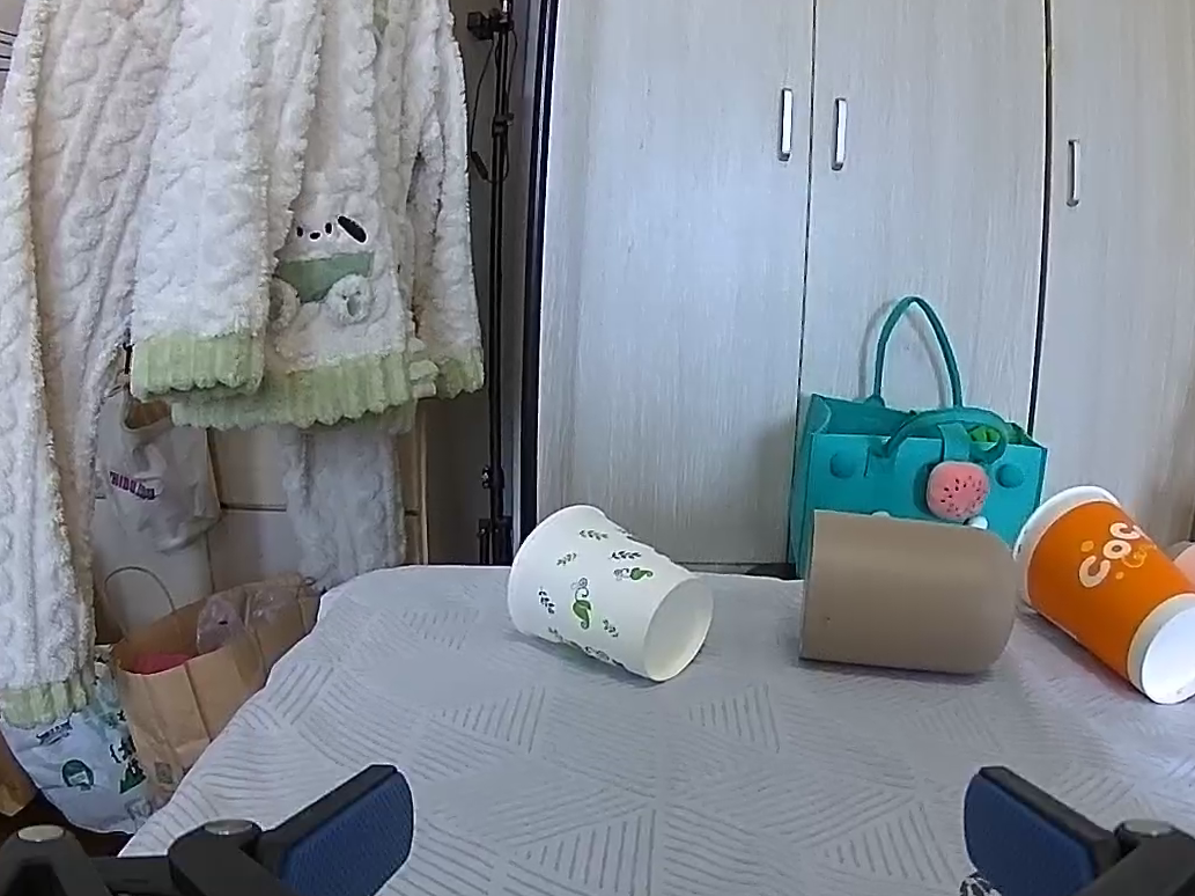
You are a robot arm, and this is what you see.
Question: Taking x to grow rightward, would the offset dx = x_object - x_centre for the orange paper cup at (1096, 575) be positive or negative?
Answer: positive

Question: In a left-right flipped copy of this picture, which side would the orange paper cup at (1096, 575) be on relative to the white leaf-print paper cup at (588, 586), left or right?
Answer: left

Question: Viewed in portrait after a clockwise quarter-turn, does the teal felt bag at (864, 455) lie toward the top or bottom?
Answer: bottom

